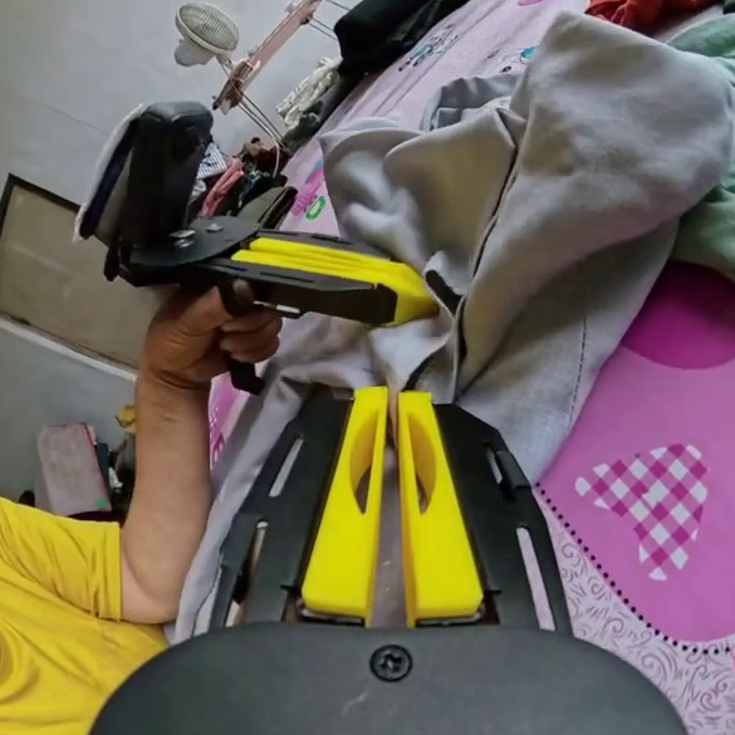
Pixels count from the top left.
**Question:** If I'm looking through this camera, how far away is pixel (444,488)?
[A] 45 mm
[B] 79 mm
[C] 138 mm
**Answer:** [B] 79 mm

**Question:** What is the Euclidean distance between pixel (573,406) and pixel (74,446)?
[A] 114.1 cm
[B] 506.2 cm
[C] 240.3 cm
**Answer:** [C] 240.3 cm

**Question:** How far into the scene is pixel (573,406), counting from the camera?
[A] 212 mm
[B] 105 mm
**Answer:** [B] 105 mm

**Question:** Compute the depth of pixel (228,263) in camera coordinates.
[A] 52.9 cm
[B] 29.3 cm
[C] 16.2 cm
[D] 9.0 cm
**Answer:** [C] 16.2 cm

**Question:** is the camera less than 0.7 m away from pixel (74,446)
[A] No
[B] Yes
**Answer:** [A] No

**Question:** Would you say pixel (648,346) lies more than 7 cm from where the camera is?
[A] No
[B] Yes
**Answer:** [B] Yes

